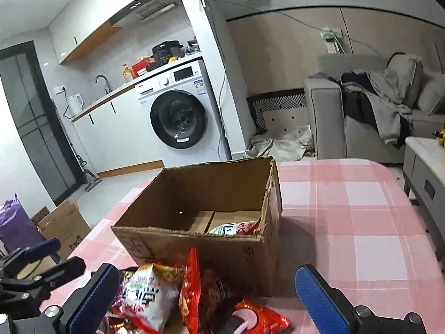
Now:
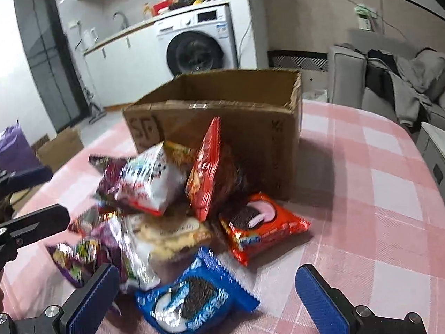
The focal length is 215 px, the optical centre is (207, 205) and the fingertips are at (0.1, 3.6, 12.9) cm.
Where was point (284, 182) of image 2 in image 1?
[264, 286]
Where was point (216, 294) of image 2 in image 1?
out of view
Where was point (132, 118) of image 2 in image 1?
[121, 235]
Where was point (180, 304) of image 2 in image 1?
out of view
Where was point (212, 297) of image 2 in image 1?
out of view
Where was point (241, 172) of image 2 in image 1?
[224, 287]
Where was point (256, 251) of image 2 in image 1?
out of view
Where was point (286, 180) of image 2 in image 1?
[265, 286]
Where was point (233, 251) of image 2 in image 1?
out of view
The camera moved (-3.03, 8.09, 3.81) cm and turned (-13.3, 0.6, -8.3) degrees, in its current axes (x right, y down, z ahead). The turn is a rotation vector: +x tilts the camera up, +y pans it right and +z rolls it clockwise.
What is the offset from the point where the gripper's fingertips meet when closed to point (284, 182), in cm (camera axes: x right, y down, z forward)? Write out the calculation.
Same point in image 1: (264, 286)
Lens distortion: too large to triangulate
Depth by eye: about 25.4 cm
Right of the camera: about 9.6 cm
Down from the camera: about -3.0 cm
From the fingertips = (right, down, depth) - fingertips = (9.6, -3.0, 25.4) - (0.1, 3.6, 12.9) = (9.5, -6.6, 12.5) cm
Is that point where the fingertips would close? no
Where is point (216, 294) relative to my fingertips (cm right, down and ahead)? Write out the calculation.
Same point in image 1: out of view, so can't triangulate
Depth by eye: about 16.9 cm
Right of the camera: about 0.8 cm
Down from the camera: about 7.4 cm
From the fingertips = (right, down, depth) - fingertips = (0.8, 7.4, 16.9) - (0.1, 3.6, 12.9) = (0.7, 3.8, 4.0) cm
Is that point where the fingertips would close? no
